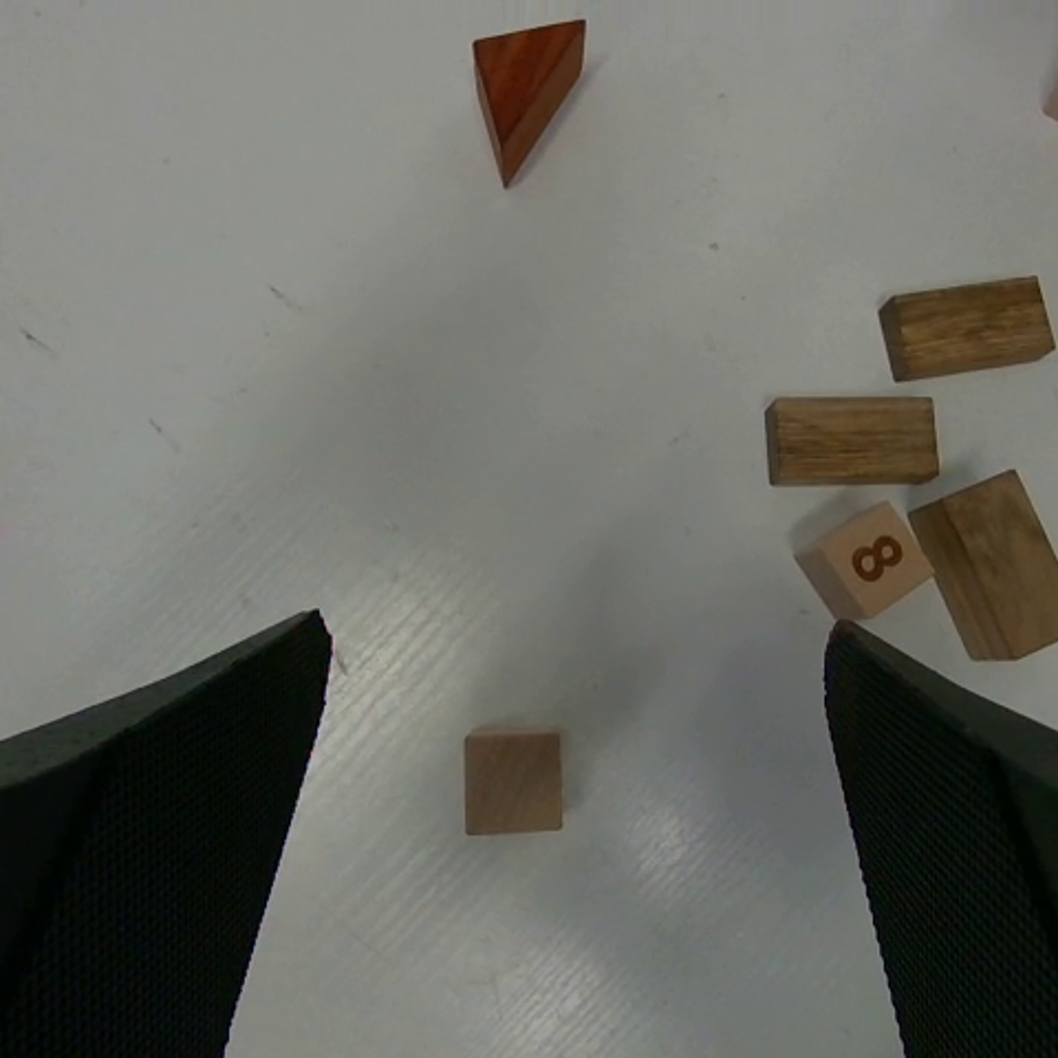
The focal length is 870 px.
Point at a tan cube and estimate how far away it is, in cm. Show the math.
Pixel: (869, 560)
Edge pixels: (820, 596), (911, 534)
Size in pixels = sqrt((911 - 820)**2 + (596 - 534)**2) = 110 px
Physical size ~ 3.8 cm
Distance = focal length * physical size / size in pixels = 870 * 3.8 / 110 = 30.1 cm
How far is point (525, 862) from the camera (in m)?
0.29
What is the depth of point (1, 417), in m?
0.30
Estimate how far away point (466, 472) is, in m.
0.31
